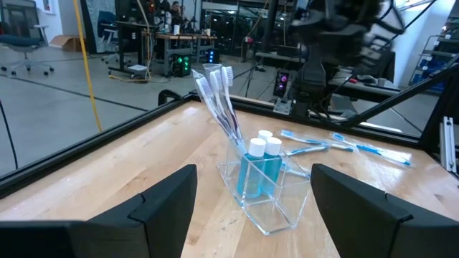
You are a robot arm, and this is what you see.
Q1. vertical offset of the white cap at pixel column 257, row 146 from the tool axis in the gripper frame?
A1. down: 8.0 centimeters

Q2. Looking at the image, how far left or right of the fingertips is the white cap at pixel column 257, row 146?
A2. right: 2.6 centimeters

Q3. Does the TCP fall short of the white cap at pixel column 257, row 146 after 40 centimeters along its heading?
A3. no

